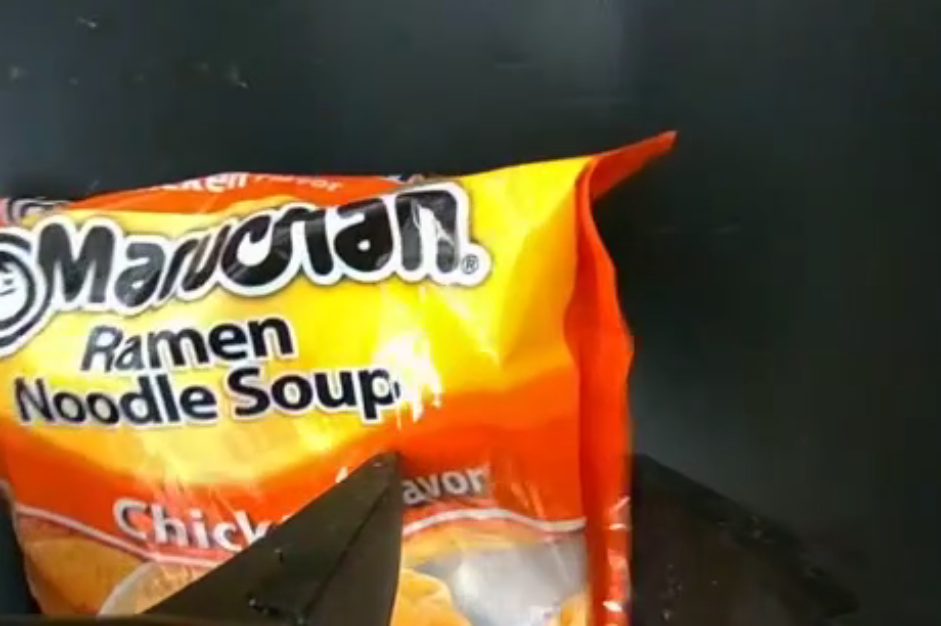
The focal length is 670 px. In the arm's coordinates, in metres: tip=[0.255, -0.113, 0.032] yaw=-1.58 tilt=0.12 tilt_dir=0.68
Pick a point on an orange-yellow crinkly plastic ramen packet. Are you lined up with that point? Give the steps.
Orange-yellow crinkly plastic ramen packet: at (226, 330)
Spot straight below the gripper: (513, 481)
Gap right in the picture: about -0.044 m
Gap up in the picture: about 0.027 m
Picture right, in the arm's axes = (cos(yaw), sin(yaw)) = (cos(-1.58), sin(-1.58)) = (-0.009, -1.000)
Picture up, in the arm's axes = (-sin(yaw), cos(yaw)) = (1.000, -0.009)
Move = gap right * picture right + gap up * picture up = -0.044 * (-0.009, -1.000) + 0.027 * (1.000, -0.009) = (0.027, 0.044) m
Goal = tip + move = (0.255, -0.113) + (0.027, 0.044) = (0.282, -0.069) m
Distance to move = sqrt(0.027^2 + 0.044^2) = 0.052 m
Lined up (within 0.02 m)? 0.052 >= 0.02, so no
